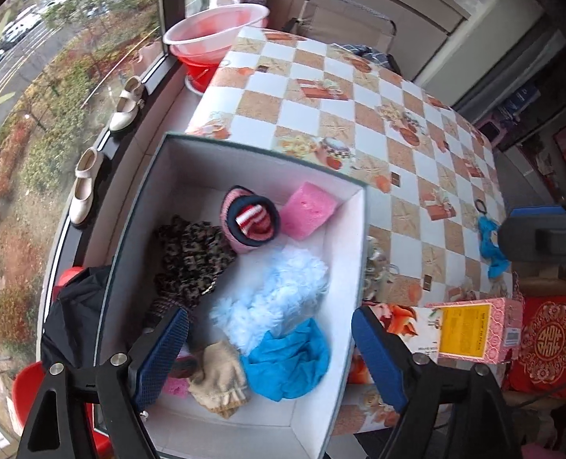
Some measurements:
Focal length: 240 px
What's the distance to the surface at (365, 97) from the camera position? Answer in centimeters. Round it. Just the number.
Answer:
42
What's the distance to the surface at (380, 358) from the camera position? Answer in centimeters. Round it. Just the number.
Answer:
8
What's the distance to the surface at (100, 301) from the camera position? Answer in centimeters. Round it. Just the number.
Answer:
35
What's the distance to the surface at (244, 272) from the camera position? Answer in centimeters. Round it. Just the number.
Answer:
26
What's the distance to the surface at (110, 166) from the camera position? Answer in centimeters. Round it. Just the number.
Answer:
61
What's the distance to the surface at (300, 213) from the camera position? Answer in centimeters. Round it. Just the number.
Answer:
25
